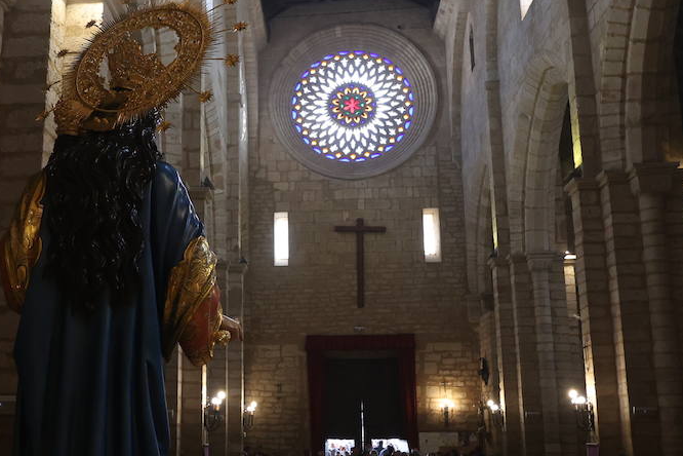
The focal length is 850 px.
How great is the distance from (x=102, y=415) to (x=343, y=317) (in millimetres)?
19671

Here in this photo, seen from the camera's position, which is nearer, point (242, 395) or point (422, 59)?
point (242, 395)

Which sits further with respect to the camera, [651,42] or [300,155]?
[300,155]

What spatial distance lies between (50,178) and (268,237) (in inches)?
783

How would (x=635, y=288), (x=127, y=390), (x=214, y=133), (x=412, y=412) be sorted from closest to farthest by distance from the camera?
(x=127, y=390)
(x=635, y=288)
(x=214, y=133)
(x=412, y=412)

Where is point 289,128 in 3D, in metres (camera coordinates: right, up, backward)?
(-1.45, 2.68, -23.32)

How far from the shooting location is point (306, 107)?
23667mm

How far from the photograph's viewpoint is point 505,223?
1669 cm

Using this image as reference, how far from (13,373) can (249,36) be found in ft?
56.9

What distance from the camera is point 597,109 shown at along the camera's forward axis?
1143cm

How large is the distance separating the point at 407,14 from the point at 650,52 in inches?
558

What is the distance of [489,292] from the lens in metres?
20.2

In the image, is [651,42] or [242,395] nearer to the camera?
[651,42]

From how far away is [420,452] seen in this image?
67.7 ft

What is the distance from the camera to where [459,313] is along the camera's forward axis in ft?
72.2

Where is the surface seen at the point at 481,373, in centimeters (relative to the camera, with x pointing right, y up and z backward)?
(318, -335, -1996)

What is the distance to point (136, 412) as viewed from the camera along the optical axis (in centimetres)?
243

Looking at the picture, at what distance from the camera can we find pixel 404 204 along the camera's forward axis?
74.8 ft

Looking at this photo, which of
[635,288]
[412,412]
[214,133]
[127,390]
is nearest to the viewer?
[127,390]

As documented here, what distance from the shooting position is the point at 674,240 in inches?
413

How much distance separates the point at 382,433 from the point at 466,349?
313 centimetres

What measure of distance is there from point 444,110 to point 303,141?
3.85 m

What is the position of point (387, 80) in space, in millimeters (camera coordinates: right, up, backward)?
(1208, 4052, -24006)
